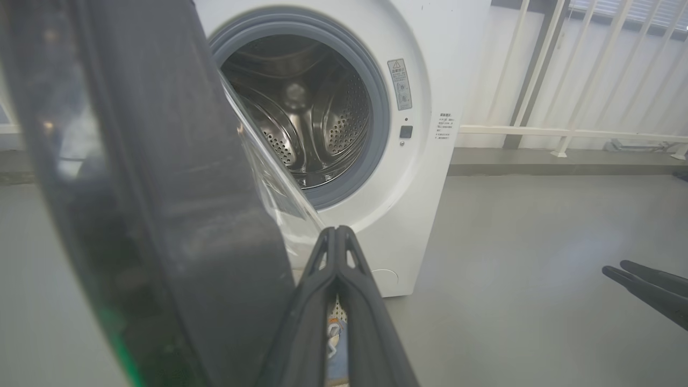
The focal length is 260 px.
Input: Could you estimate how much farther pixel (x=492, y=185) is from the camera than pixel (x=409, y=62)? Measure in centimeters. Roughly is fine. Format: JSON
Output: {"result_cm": 90}
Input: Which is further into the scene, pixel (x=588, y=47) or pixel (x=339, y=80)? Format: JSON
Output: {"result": "pixel (x=588, y=47)"}
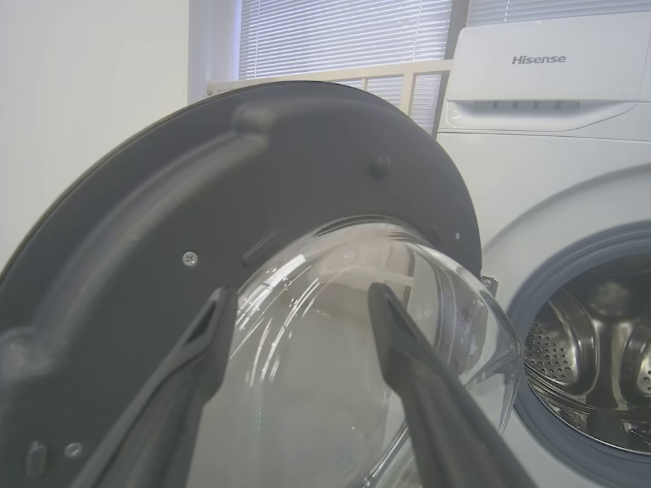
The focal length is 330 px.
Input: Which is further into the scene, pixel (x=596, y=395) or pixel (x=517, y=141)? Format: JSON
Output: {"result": "pixel (x=596, y=395)"}
